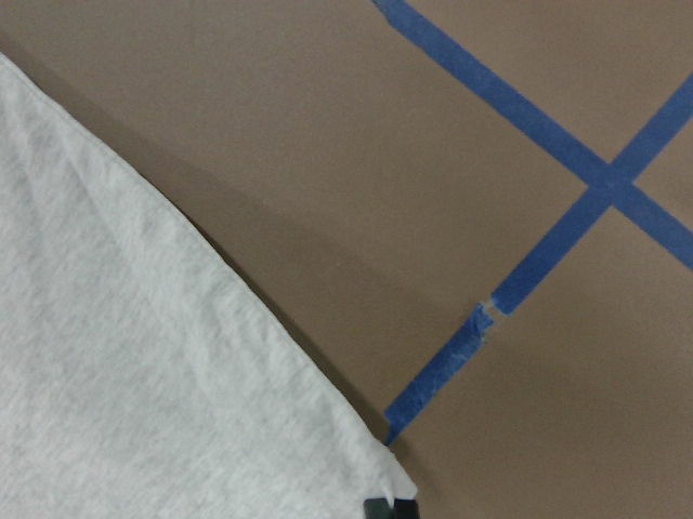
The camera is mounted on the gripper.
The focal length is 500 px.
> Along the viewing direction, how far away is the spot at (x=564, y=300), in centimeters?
18.3
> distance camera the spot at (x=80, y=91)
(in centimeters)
21.5
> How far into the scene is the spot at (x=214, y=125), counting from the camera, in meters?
0.205
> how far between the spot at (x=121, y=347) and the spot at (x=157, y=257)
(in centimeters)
4.2
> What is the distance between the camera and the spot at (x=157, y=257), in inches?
8.1
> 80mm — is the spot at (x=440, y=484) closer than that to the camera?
No
